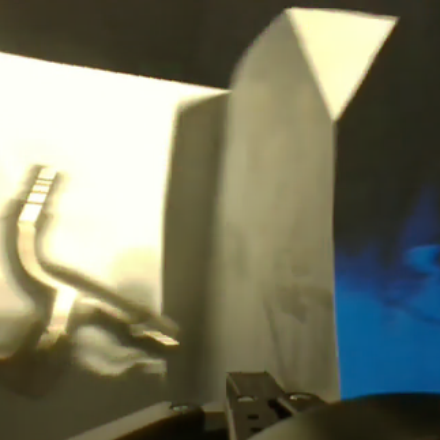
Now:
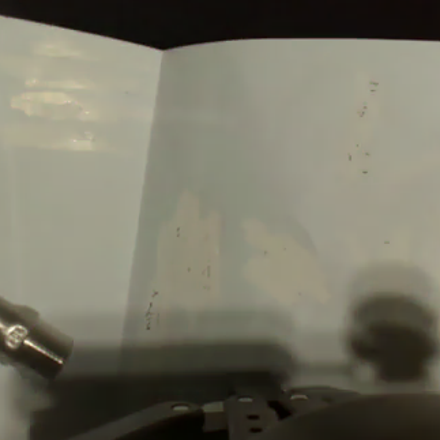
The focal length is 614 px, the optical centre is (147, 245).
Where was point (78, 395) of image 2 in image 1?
[181, 365]
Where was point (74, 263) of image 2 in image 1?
[172, 265]
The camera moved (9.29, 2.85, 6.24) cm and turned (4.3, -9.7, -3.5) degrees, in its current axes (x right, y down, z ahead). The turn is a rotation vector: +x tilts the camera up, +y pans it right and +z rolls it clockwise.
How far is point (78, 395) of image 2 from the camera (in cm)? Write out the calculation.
Same point in image 1: (181, 365)
Lens distortion: small
Corrected for the turn = (181, 365) rotated by (-4.3, 9.7, 3.5) degrees = (280, 422)
Shift in x = 280 - 78 = 202 px
Pixels from centre = 280 - 147 = 133 px
Depth = (focal length * move right - pixels from centre * move ahead) / shift = (614 * 9.29 - 133 * 6.24) / 202 = (5704.06 - 829.92) / 202 = 4874.14 / 202 = 24.1 cm
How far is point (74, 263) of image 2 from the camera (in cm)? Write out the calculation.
Same point in image 1: (172, 265)
Lens distortion: small
Corrected for the turn = (172, 265) rotated by (-4.3, 9.7, 3.5) degrees = (276, 317)
Shift in x = 276 - 74 = 202 px
Pixels from centre = 276 - 147 = 129 px
Depth = (focal length * move right - pixels from centre * move ahead) / shift = (614 * 9.29 - 129 * 6.24) / 202 = (5704.06 - 804.96) / 202 = 4899.1 / 202 = 24.3 cm
